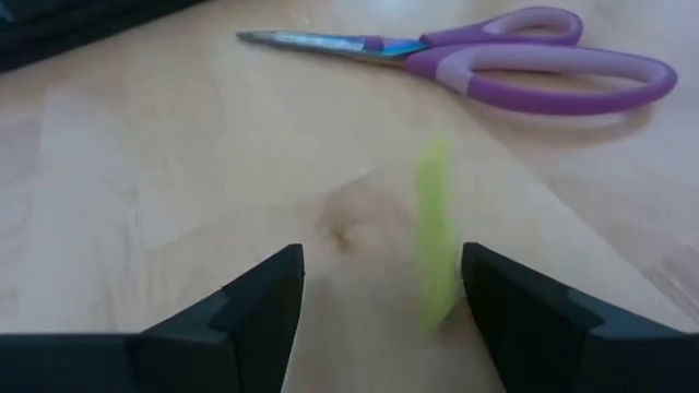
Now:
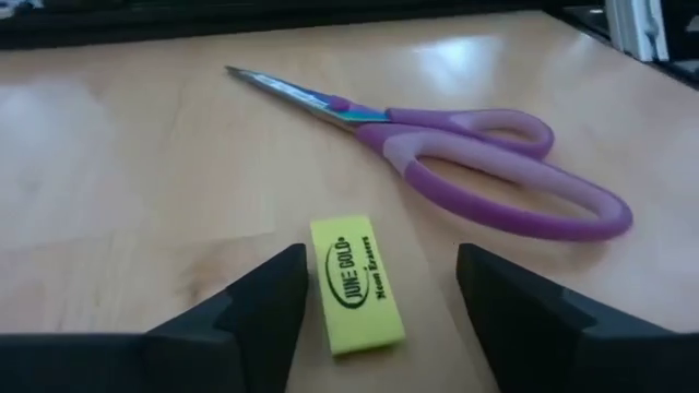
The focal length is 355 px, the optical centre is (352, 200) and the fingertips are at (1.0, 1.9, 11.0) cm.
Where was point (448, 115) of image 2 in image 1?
[480, 27]
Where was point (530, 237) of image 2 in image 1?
[589, 115]
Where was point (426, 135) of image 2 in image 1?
[472, 51]
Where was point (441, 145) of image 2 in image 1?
[490, 56]
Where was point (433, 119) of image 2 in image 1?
[468, 34]
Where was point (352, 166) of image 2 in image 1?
[410, 96]
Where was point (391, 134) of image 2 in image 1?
[440, 58]
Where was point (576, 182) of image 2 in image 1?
[614, 58]
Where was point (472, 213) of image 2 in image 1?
[541, 109]
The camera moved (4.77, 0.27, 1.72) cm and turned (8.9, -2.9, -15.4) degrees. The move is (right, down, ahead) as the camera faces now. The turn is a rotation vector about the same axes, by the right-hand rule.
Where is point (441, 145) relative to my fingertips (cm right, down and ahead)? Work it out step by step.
Match in image 1: (490, 56)
Lens distortion: small
Without the rotation = (490, 56) rotated by (-8.9, 2.9, 15.4) degrees = (531, 156)
Shift in x = 531 − 441 = 90 px
Pixels from centre = 531 − 352 = 179 px
Depth = (focal length × move right − pixels from centre × move ahead) / shift = (355 × 4.77 − 179 × 1.72) / 90 = (1693.35 − 307.88) / 90 = 1385.47 / 90 = 15.4 cm
Right of the camera = (x − centre x) × depth / focal length = (441 − 352) × 15.4 / 355 = 3.9 cm
Down from the camera = (y − centre y) × depth / focal length = (145 − 200) × 15.4 / 355 = -2.4 cm
From the fingertips = (right, down, depth) − fingertips = (3.9, -2.4, 15.4) − (1.0, 1.9, 11.0) = (2.9, -4.3, 4.4) cm
Between the fingers? no
